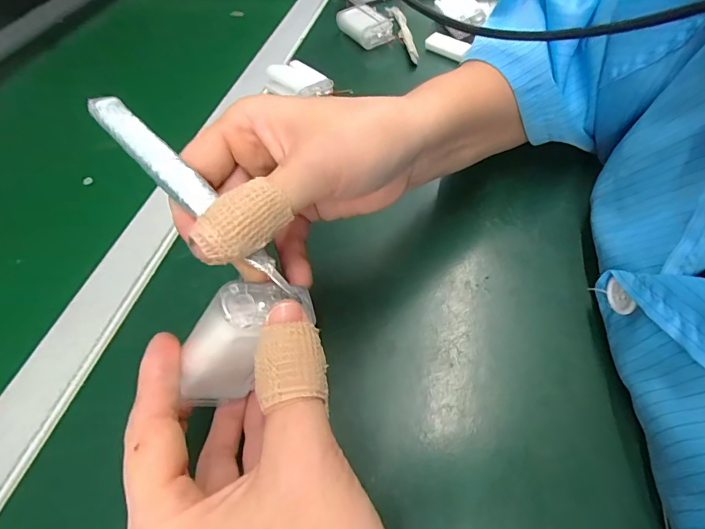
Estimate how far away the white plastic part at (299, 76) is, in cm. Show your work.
Edge pixels: (266, 82), (333, 84)
True size ≈ 6.3 cm
Size in pixels = √((333 − 266)² + (84 − 82)²) = 67 px
Focal length ≈ 400 px
Depth = focal length × true size ÷ size in pixels = 400 × 6.3 ÷ 67 = 37.6 cm
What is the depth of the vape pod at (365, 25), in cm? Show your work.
Edge pixels: (343, 9), (387, 43)
True size ≈ 6.2 cm
Size in pixels = √((387 − 343)² + (43 − 9)²) = 56 px
Depth = focal length × true size ÷ size in pixels = 400 × 6.2 ÷ 56 = 44.3 cm
